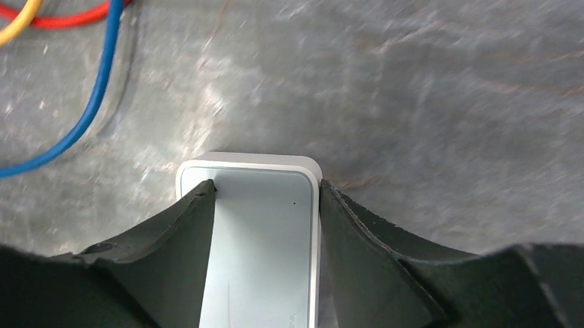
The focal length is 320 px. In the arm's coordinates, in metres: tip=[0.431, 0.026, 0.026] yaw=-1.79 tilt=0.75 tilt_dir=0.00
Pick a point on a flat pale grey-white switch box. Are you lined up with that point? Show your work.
Flat pale grey-white switch box: pixel (261, 246)
Going straight down, the gripper lands at: (267, 186)
Gap right in the picture ≈ -0.001 m
Gap up in the picture ≈ -0.027 m
Picture right, in the arm's axes = (cos(yaw), sin(yaw)) = (cos(-1.79), sin(-1.79)) = (-0.217, -0.976)
Picture up, in the arm's axes = (-sin(yaw), cos(yaw)) = (0.976, -0.217)
Move = gap right × picture right + gap up × picture up = -0.001 × (-0.217, -0.976) + (-0.027) × (0.976, -0.217) = (-0.026, 0.007) m
New position = tip + move = (0.431, 0.026) + (-0.026, 0.007) = (0.405, 0.033) m
Distance to move = √((-0.026)² + 0.007²) = 0.027 m
Lined up (within 0.02 m)? 0.027 ≥ 0.02, so no
